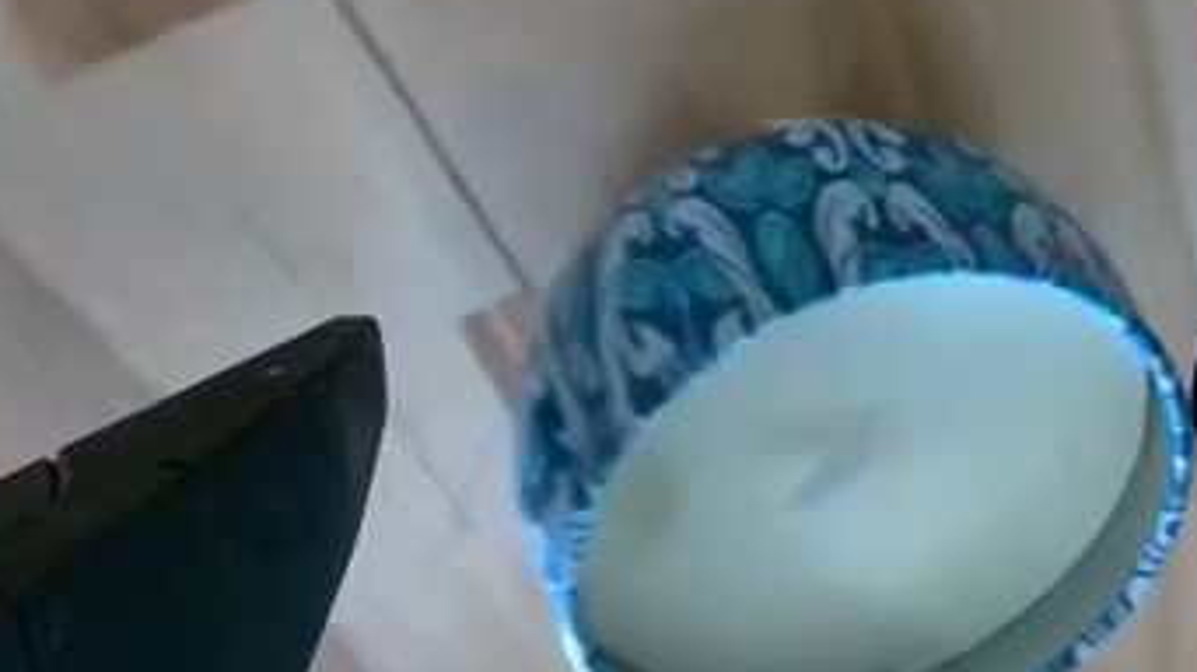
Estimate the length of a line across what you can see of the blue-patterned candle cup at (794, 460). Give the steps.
Real size ≈ 5.2 cm
Edge pixels: (537, 557), (1147, 328)
Size in the image = sqrt((1147 - 537)^2 + (557 - 328)^2) = 652 px
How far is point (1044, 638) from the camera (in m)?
0.112
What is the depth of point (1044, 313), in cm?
9.3
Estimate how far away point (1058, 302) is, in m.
0.092
